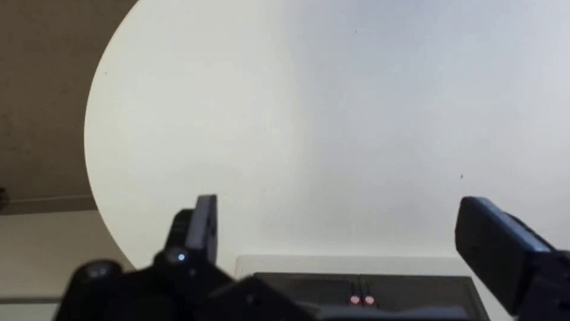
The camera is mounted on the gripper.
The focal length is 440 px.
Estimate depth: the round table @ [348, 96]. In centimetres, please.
71.5 cm
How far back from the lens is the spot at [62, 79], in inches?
58.6 in
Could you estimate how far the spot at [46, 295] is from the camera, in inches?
50.6 in
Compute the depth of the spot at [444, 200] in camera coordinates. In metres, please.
0.801 m
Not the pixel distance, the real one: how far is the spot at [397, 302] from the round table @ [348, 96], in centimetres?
36.0 cm
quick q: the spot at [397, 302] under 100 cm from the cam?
Yes
